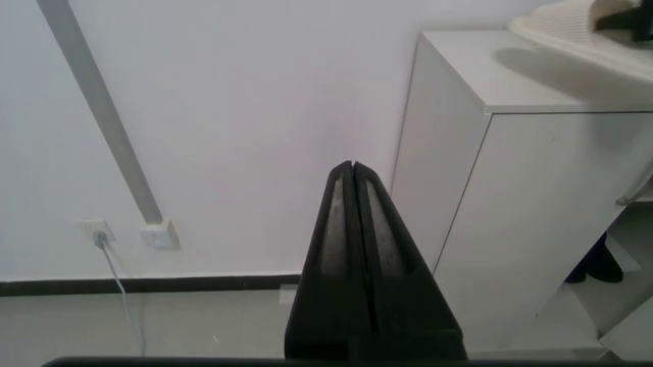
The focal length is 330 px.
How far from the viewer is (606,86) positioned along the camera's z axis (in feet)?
1.135

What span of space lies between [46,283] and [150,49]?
78.3cm

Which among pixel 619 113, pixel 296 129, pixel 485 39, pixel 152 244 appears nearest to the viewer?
pixel 619 113

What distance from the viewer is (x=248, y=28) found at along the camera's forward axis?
50.6cm

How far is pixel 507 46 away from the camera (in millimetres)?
443

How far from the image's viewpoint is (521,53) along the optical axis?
1.382ft

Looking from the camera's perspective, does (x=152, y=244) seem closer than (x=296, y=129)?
No

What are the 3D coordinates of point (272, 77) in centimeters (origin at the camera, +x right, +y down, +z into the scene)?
(-8.5, -18.3, 55.6)

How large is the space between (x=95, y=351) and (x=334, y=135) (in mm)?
794

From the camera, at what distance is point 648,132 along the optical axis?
0.340m

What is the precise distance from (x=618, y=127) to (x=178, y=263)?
90.0cm

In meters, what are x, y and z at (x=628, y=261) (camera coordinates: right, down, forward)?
(0.606, 0.147, 0.661)

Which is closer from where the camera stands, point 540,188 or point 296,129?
point 540,188

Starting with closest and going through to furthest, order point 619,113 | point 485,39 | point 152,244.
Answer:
1. point 619,113
2. point 485,39
3. point 152,244

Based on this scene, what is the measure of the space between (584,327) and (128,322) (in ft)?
3.686

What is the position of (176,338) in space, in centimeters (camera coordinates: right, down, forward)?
(-38.1, 38.8, 85.6)

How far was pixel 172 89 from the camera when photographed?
0.562 m

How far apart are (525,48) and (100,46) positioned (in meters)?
0.617

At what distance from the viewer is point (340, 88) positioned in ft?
1.878

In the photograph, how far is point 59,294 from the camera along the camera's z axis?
0.936 m

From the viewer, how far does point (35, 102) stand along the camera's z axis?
57.0 centimetres

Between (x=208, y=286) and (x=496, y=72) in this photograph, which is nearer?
(x=496, y=72)

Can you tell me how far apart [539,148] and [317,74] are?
34.8cm
